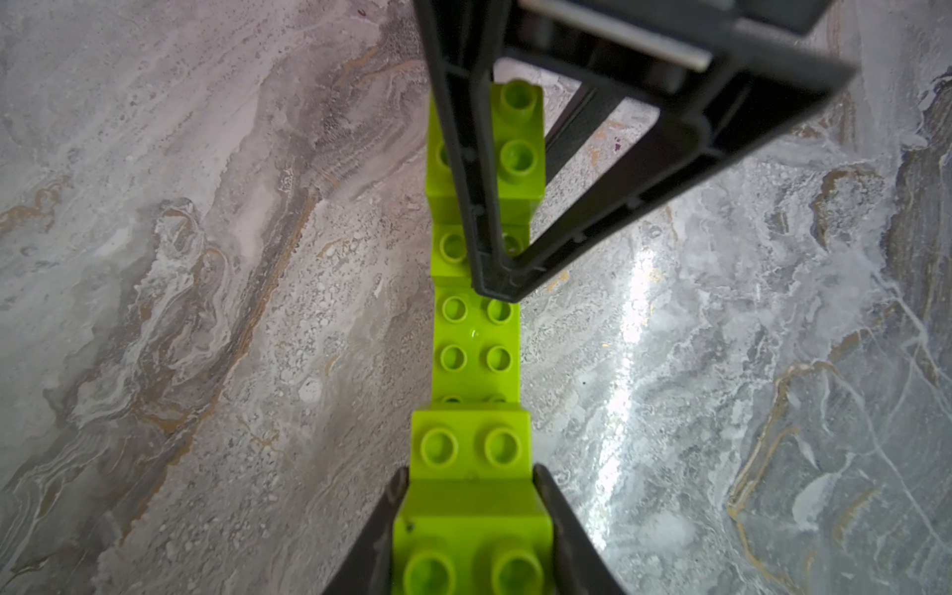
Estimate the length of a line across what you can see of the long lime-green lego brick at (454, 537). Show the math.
Actual size ≈ 3.2 cm
Endpoints: (393, 537), (552, 537)
Size in the image = 552 - 393 = 159 px
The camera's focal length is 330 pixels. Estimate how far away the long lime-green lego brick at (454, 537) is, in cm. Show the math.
Depth = focal length × actual size / size in the image = 330 × 3.2 / 159 = 6.6 cm
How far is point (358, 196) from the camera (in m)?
0.167
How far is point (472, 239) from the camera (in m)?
0.085
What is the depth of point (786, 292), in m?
0.169
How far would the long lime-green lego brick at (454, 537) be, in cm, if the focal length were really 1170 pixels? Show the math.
Depth = focal length × actual size / size in the image = 1170 × 3.2 / 159 = 23.5 cm
